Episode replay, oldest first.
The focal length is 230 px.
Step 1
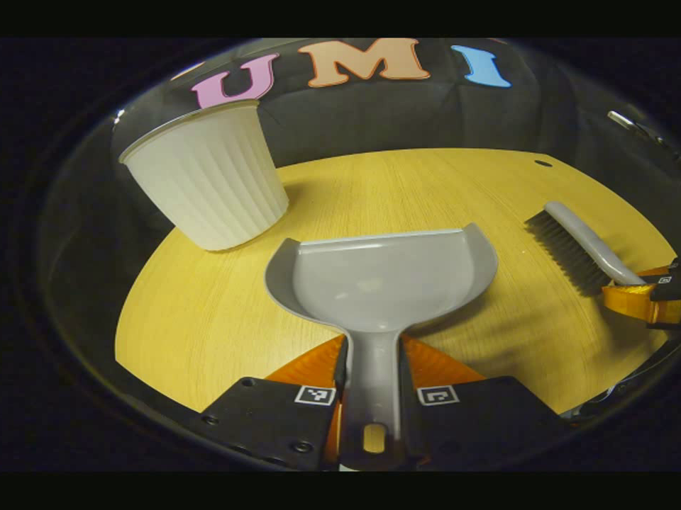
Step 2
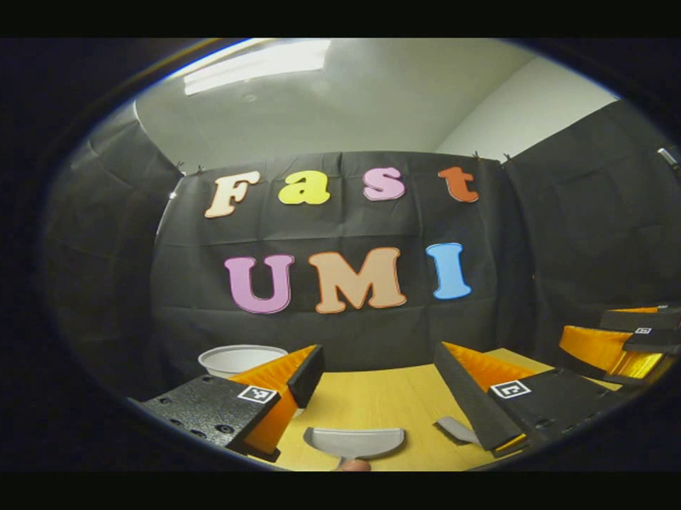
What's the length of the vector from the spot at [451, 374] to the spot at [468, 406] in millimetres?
33 millimetres.
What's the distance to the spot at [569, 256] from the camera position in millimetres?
503 millimetres.
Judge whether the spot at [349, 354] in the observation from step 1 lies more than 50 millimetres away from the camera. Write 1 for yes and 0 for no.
1
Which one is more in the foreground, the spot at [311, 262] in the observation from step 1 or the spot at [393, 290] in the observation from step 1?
The spot at [393, 290] in the observation from step 1.
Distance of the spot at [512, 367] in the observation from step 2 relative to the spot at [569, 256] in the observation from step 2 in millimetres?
870 millimetres.
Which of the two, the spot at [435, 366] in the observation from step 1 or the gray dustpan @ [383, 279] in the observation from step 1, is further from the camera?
The gray dustpan @ [383, 279] in the observation from step 1.
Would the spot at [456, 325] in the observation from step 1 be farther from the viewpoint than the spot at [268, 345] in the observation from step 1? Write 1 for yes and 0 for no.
0
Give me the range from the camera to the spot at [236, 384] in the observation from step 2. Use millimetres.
75 millimetres.
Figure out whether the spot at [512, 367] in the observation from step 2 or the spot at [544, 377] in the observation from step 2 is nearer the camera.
The spot at [544, 377] in the observation from step 2.
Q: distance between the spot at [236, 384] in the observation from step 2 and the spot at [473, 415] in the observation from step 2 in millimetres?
104 millimetres.
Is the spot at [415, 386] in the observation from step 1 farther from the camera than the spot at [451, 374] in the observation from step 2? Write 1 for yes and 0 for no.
0
